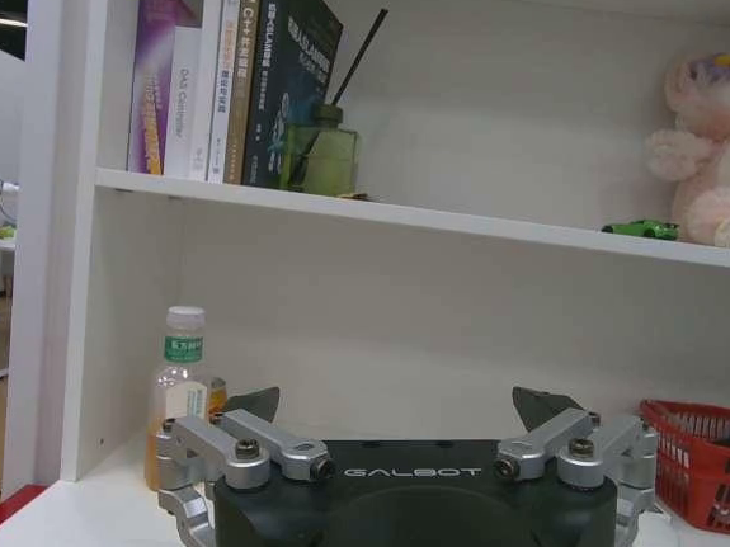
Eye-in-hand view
Q1. Depth reading at the red basket seen at (712, 460)?
A1. 589 mm

Q2. I'm trying to tell which is farther from the camera, the point at (480, 268) or the point at (113, 301).
A2. the point at (480, 268)

Q3. camera to the point at (444, 36) distance pls
A3. 726 mm

Q4. Distance between the red basket seen at (712, 460) and the point at (113, 301) please
A4. 740 mm

